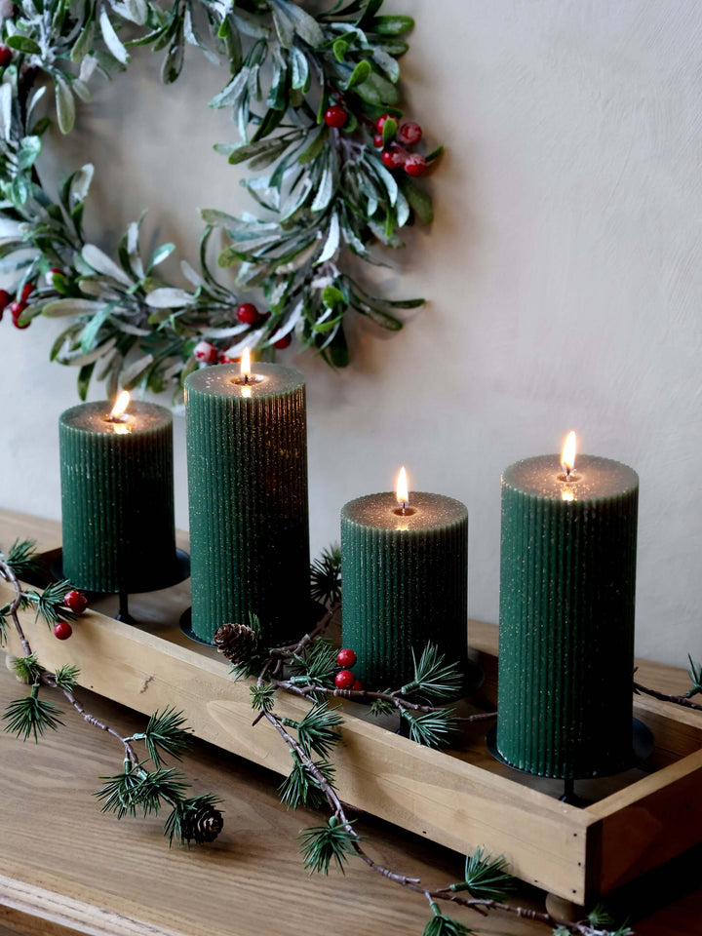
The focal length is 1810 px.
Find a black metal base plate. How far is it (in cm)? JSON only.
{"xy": [636, 756], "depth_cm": 92.0}
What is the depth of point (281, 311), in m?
1.188
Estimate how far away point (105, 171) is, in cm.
128.3
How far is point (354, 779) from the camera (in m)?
0.946
